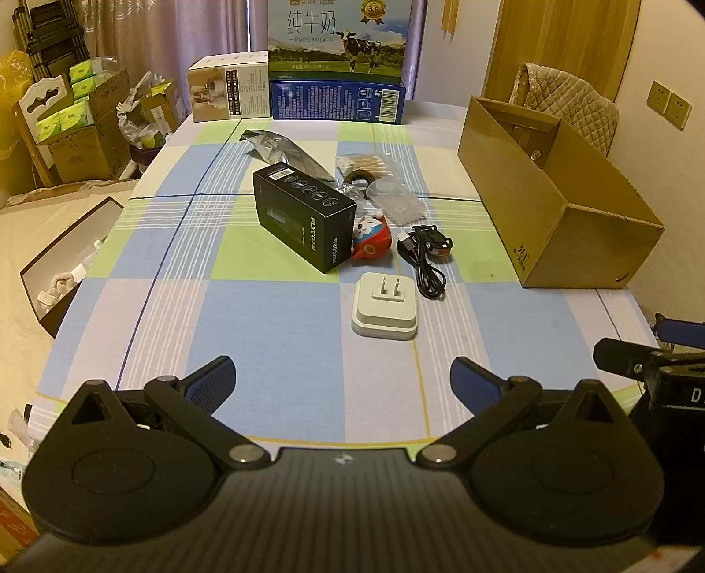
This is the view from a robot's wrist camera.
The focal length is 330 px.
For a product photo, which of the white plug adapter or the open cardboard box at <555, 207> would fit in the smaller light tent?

the white plug adapter

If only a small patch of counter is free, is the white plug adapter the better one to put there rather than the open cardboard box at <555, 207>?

yes

